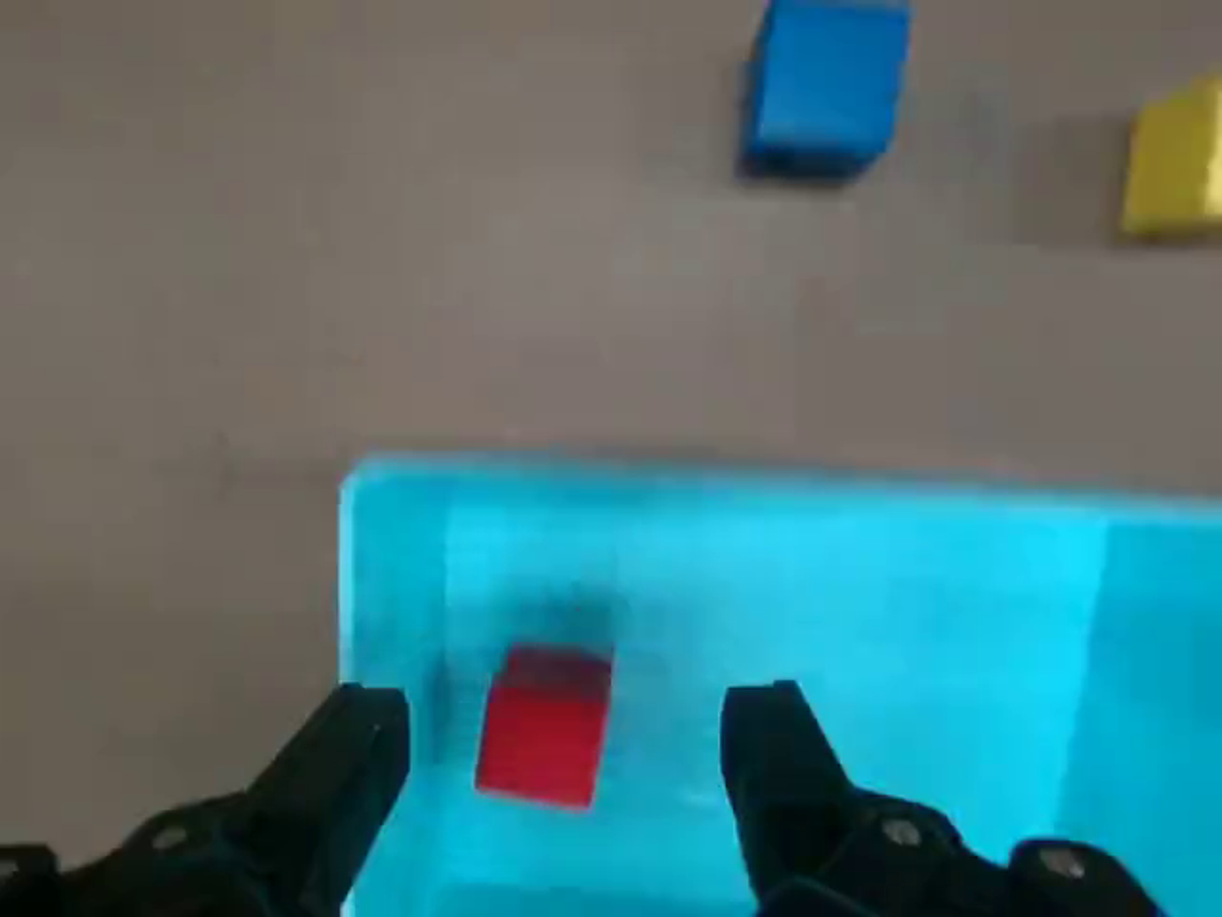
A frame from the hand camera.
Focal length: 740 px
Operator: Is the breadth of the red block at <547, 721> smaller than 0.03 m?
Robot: no
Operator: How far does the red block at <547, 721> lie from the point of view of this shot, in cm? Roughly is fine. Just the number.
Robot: 29
